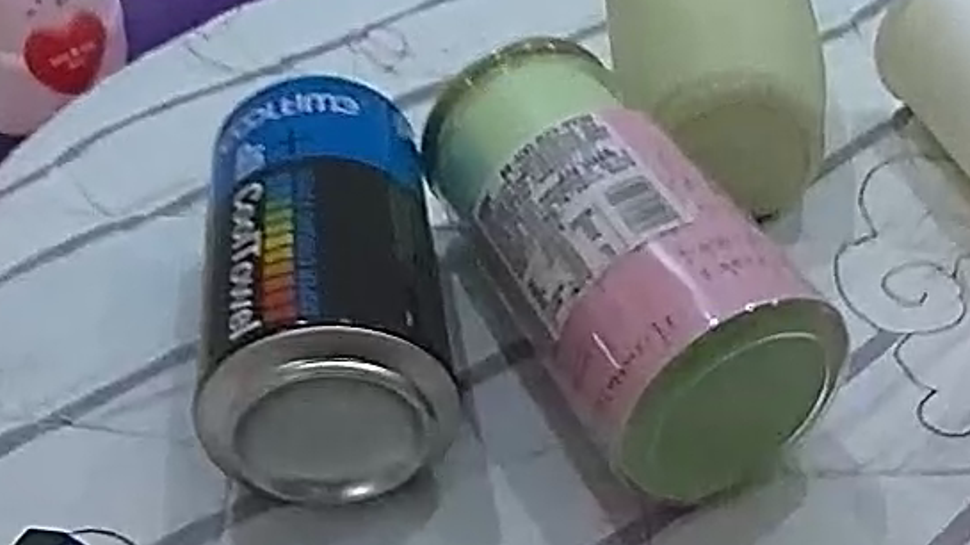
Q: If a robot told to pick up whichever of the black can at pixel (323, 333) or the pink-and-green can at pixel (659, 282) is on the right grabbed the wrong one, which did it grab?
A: The black can.
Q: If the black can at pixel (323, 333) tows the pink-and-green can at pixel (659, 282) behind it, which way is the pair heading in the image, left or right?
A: Left.
